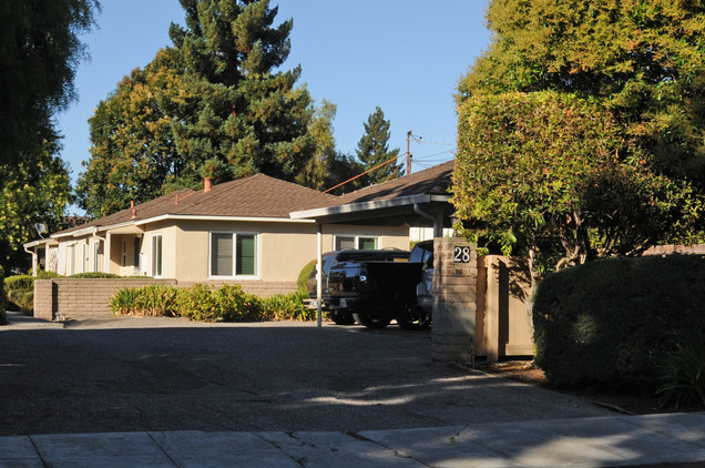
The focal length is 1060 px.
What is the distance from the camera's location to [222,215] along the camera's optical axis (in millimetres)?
33005

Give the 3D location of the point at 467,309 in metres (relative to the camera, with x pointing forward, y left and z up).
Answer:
(15.99, -1.73, -1.15)

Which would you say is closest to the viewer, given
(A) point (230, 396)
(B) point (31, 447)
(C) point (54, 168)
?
(B) point (31, 447)

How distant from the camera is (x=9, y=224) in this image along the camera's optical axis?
50.6m

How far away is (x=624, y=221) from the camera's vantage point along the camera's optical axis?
15.8m

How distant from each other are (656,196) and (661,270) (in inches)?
117

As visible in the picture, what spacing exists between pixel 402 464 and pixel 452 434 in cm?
135

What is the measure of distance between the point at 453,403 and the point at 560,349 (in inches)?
70.1

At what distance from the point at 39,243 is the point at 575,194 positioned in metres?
40.0

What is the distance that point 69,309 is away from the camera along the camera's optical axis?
31.2 metres

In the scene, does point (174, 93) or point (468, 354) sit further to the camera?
point (174, 93)

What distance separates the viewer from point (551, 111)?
15.5 metres

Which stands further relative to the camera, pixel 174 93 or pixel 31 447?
pixel 174 93

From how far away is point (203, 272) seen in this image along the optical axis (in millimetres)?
33075

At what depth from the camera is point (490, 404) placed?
12510 millimetres

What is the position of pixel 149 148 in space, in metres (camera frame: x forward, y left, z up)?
(59.18, 11.25, 4.73)

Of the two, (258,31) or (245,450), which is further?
(258,31)

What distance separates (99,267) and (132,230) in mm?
5615

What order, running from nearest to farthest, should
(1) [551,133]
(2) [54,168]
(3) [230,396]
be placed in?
1. (3) [230,396]
2. (1) [551,133]
3. (2) [54,168]

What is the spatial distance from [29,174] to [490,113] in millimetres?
6553

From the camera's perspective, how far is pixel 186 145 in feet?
180

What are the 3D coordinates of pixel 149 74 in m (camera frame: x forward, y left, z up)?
(61.39, 11.63, 9.07)

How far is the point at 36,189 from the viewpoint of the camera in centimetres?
4994
